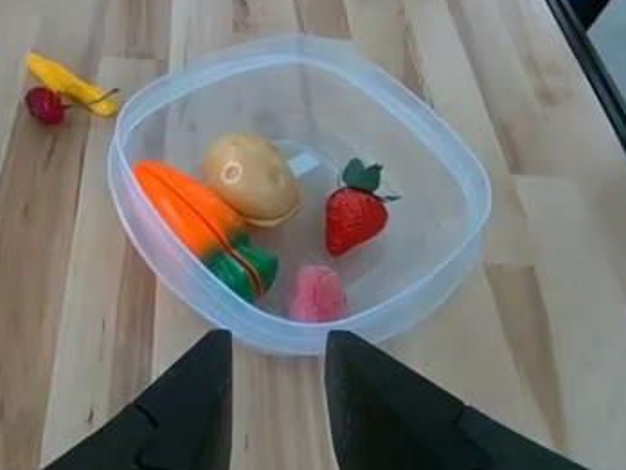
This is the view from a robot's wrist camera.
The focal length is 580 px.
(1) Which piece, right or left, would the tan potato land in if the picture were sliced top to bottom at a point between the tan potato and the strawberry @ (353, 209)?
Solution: left
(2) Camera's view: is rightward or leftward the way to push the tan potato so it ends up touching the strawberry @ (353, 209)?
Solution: rightward
